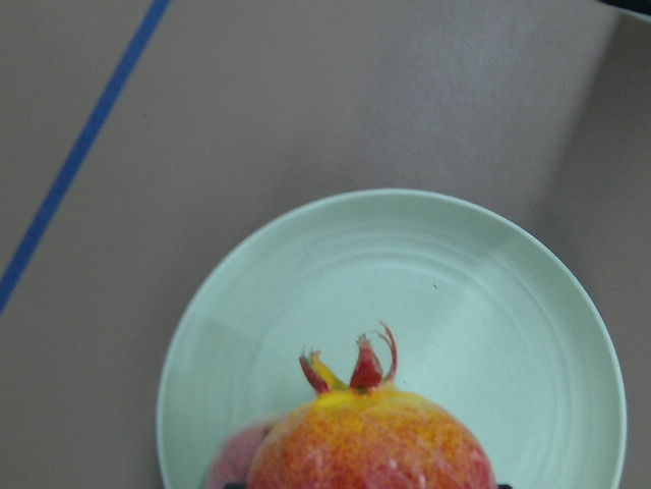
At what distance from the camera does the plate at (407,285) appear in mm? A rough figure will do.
258mm
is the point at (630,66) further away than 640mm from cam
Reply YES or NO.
NO
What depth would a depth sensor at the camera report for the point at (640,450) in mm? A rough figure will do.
256mm
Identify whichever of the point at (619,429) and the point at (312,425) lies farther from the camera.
the point at (619,429)
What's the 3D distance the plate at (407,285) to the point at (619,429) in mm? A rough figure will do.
127mm
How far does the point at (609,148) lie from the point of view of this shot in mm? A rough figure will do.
269mm
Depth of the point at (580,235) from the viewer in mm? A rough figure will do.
265mm
